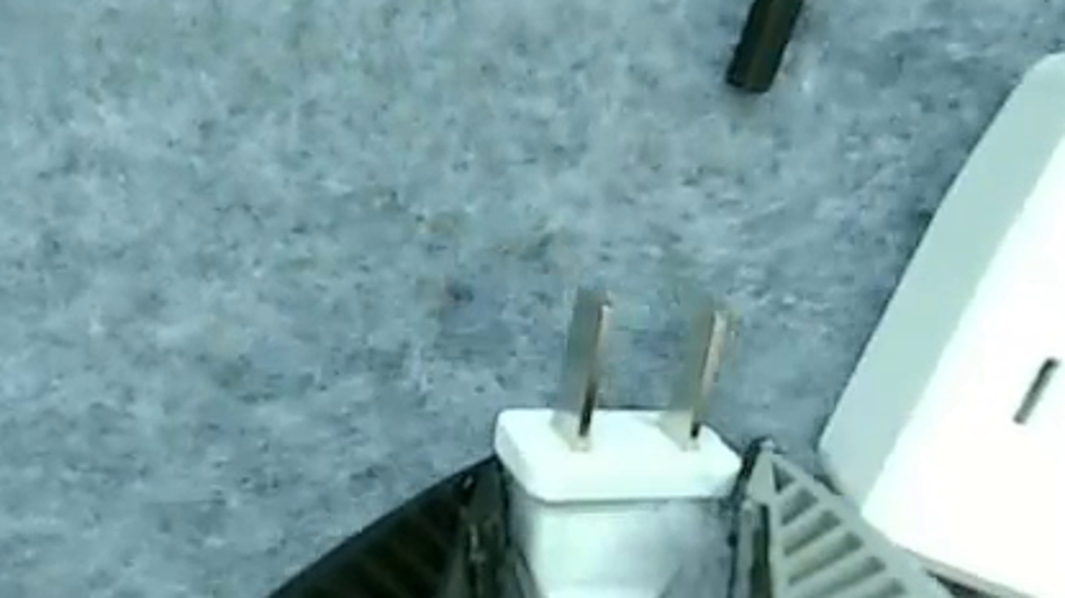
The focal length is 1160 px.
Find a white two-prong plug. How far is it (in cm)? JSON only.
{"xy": [614, 491], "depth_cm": 11.5}
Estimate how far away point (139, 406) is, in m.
0.127
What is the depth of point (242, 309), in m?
0.124
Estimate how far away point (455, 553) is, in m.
0.113
